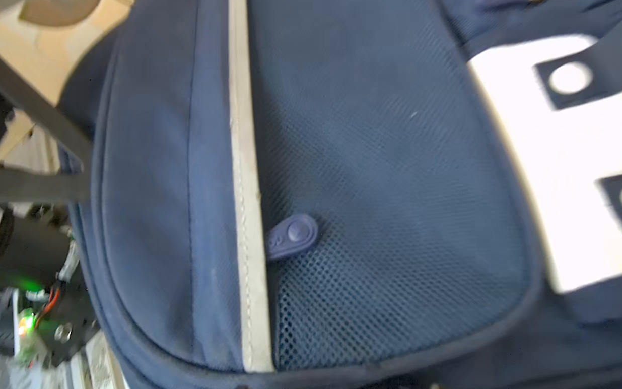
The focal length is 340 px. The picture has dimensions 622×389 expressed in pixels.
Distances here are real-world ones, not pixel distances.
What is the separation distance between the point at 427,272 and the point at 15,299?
406 mm

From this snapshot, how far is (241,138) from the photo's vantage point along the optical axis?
0.147 metres

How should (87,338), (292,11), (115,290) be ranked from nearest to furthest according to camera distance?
(115,290) → (292,11) → (87,338)

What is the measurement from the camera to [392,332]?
0.356ft

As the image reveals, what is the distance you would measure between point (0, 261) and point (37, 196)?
0.222 metres

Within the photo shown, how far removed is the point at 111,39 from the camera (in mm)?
198

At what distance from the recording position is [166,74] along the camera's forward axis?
174mm

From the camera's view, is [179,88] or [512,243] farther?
[179,88]

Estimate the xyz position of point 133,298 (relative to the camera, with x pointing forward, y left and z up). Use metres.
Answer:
(0.129, 0.065, -0.036)

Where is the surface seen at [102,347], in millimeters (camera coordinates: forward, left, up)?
(306, 181, -127)

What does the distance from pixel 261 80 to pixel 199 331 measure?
0.357ft

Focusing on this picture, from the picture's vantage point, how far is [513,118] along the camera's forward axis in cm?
13.8

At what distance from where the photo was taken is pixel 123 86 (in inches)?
6.65

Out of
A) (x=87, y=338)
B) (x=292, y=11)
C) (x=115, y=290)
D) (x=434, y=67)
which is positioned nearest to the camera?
(x=115, y=290)

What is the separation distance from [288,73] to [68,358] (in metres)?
0.316

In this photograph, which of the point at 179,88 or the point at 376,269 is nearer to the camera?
the point at 376,269

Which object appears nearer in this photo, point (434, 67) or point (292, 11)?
point (434, 67)

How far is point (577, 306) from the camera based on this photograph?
10.9 centimetres

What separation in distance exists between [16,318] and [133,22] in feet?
1.012

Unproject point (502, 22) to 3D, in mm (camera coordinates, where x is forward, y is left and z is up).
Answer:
(169, -98, 82)

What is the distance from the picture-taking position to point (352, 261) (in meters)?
0.120

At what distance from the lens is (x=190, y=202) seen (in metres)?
0.141

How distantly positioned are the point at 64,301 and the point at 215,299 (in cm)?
30.1
